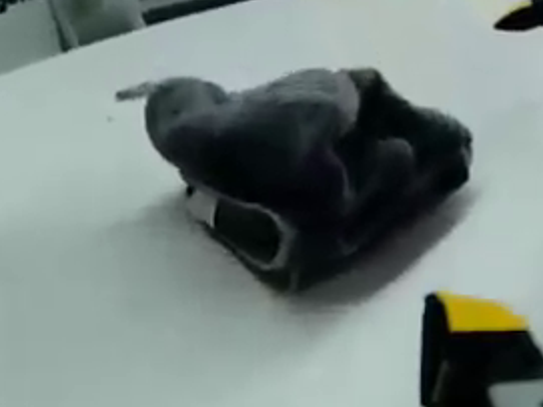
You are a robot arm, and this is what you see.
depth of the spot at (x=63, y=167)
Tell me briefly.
Looks like 39.4 centimetres.
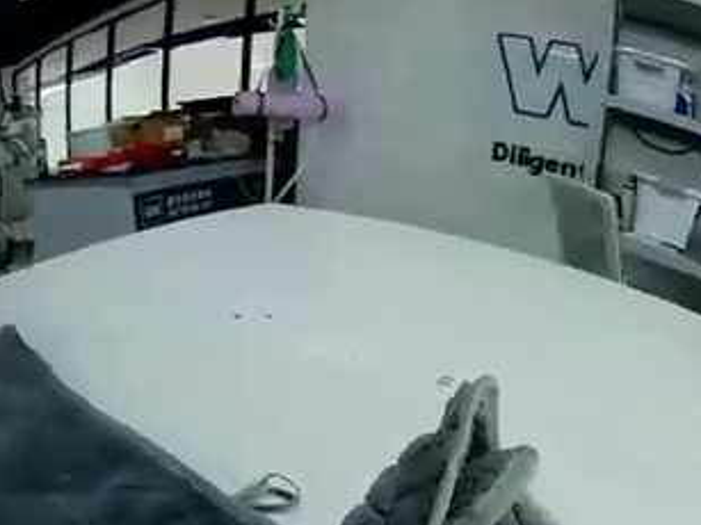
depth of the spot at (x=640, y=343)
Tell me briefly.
Looks like 53.9 centimetres.
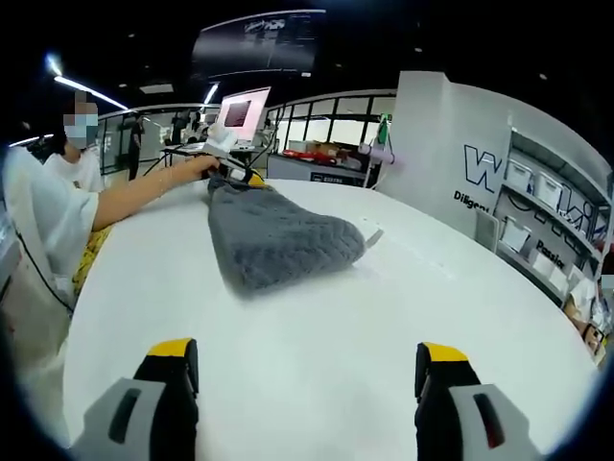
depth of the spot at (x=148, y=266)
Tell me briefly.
Looks like 20.1 centimetres.
